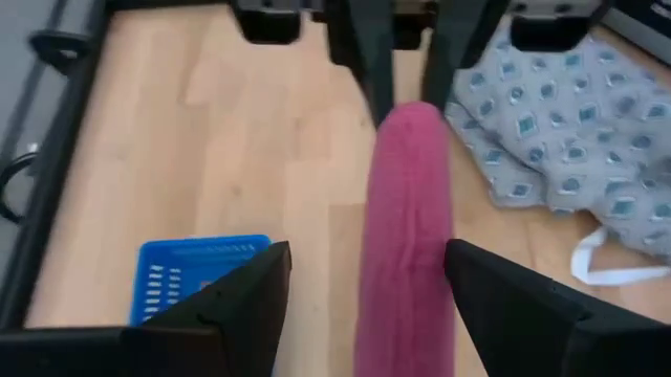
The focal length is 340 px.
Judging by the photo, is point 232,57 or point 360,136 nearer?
point 360,136

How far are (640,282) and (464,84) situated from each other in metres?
0.232

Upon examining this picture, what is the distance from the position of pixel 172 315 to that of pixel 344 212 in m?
0.277

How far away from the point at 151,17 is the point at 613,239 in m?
0.582

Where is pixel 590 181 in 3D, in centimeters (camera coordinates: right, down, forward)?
(20.6, -0.9, 27.5)

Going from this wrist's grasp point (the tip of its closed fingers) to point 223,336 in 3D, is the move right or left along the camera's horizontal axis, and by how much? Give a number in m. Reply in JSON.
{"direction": "left", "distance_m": 0.030}

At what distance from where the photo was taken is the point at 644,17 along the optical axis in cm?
33.8

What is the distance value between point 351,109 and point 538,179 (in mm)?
196

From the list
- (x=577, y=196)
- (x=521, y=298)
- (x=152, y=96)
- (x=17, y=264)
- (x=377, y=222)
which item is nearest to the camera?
(x=521, y=298)

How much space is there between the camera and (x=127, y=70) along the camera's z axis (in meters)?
0.416

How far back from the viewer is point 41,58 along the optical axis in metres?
0.422

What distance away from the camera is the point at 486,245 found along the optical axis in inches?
12.34

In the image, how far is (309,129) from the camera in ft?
1.210

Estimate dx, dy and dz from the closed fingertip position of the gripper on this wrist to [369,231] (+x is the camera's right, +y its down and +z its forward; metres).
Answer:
(0.001, -0.005, 0.010)

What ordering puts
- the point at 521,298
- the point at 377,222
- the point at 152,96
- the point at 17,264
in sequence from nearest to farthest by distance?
the point at 521,298 < the point at 377,222 < the point at 17,264 < the point at 152,96

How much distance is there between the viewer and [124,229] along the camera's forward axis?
0.349 m

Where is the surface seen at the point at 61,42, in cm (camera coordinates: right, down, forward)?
(-33.2, -18.0, 40.3)

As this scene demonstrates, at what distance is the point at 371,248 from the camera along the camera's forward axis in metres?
0.116

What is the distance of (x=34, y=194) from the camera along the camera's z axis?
353 millimetres

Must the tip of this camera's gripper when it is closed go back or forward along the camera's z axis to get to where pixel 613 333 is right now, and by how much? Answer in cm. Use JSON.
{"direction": "back", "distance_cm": 6.0}

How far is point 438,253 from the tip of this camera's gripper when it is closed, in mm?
23

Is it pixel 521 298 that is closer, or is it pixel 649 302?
pixel 521 298

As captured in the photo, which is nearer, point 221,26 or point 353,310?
point 353,310

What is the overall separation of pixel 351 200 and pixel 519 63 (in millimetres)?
200

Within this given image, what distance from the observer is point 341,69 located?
390mm

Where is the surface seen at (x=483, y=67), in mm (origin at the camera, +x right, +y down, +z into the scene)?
(136, -117, 316)
